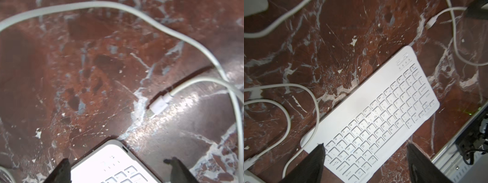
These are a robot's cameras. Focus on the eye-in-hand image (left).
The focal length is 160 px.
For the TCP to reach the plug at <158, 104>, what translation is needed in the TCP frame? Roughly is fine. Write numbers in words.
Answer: Right by three centimetres; up by zero centimetres; forward by five centimetres
